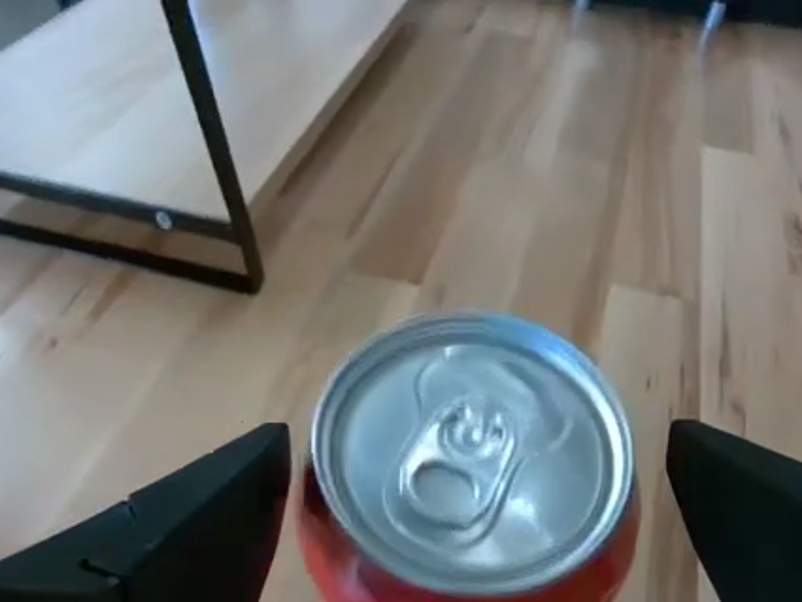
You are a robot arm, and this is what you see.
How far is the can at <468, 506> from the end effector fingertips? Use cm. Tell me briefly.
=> Measured at the fingertips, my distance to the can at <468, 506> is 1.6 cm.
